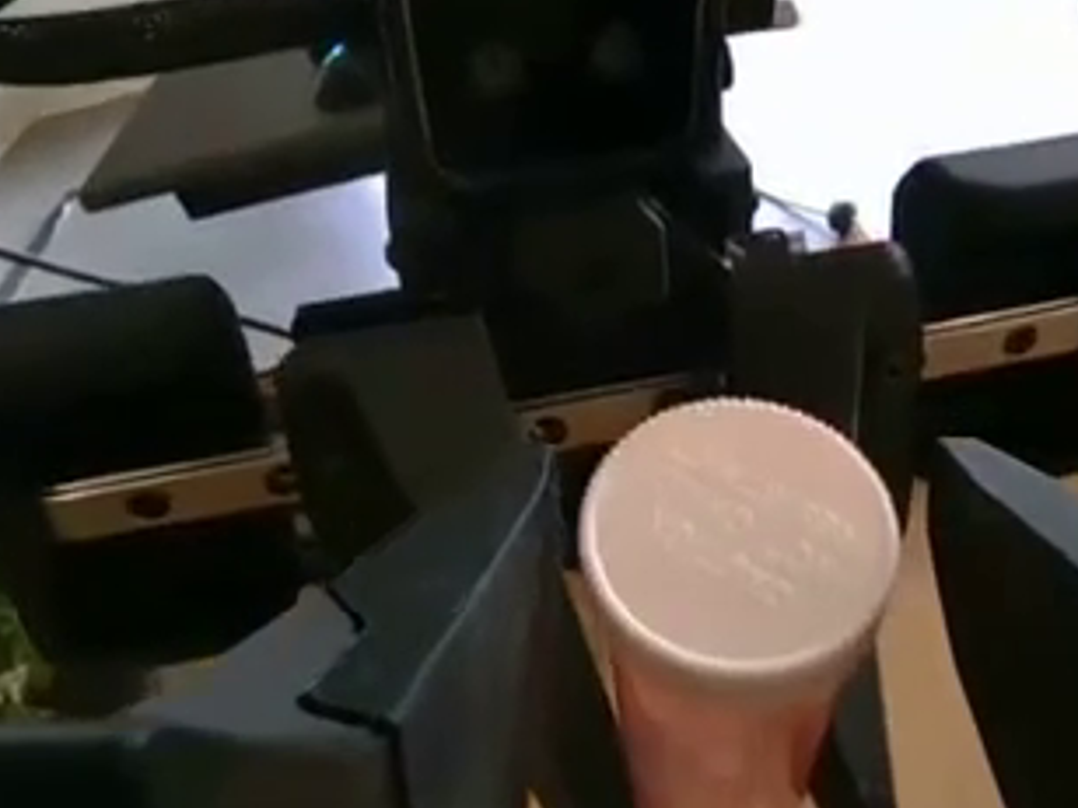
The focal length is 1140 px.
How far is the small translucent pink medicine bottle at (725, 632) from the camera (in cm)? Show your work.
Real span ≈ 2.3 cm
Edges: (610, 658), (887, 596)
Span in the image = sqrt((887 - 610)^2 + (658 - 596)^2) = 284 px
Distance = focal length * real span / span in the image = 1140 * 2.3 / 284 = 9.2 cm
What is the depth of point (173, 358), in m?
0.155
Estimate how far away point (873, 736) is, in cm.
11.8
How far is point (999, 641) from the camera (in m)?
0.090
